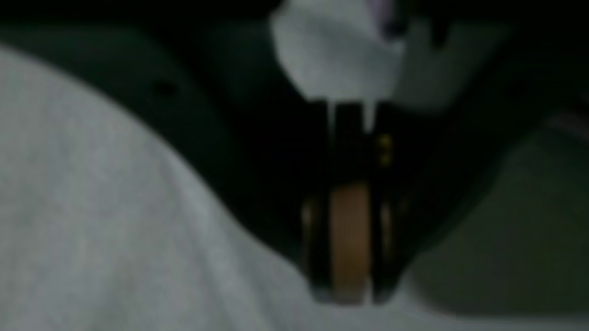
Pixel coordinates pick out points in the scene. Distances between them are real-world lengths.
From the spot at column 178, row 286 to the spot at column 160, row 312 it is 9 millimeters.
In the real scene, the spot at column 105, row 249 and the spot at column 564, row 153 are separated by 136 millimeters, point to point.
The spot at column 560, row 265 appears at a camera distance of 131 millimeters.
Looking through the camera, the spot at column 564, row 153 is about 136 millimeters away.
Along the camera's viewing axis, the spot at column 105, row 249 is 148 millimeters out.
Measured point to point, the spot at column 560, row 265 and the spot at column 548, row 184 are 23 millimeters apart.
